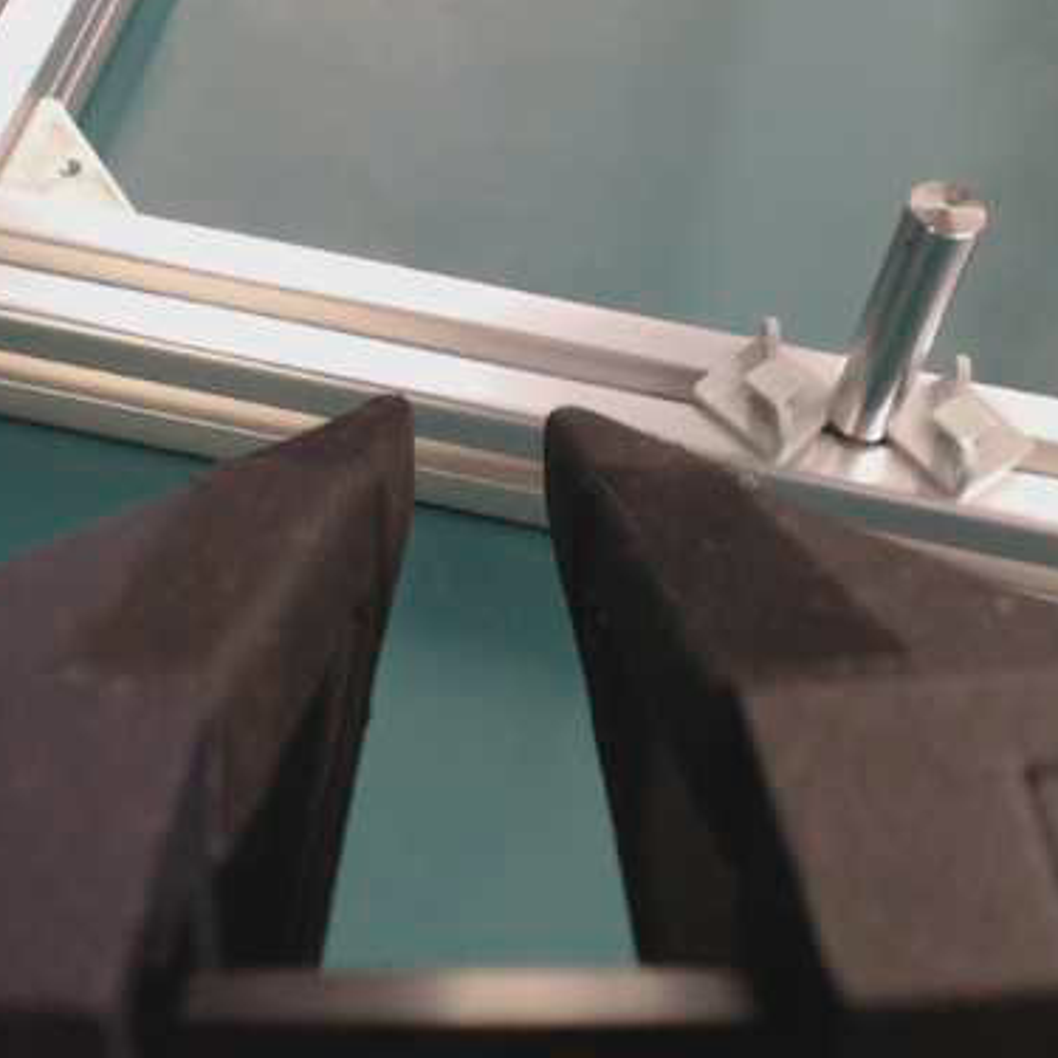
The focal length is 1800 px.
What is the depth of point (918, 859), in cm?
7.0
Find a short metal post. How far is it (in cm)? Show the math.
Position in the image: (946, 218)
Opposite edges: (871, 296), (938, 326)
Size in the image = sqrt((938 - 871)^2 + (326 - 296)^2) = 73 px
True size ≈ 1.1 cm
Depth = focal length * true size / size in the image = 1800 * 1.1 / 73 = 27.1 cm
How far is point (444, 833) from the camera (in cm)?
28.5
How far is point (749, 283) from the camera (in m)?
0.37
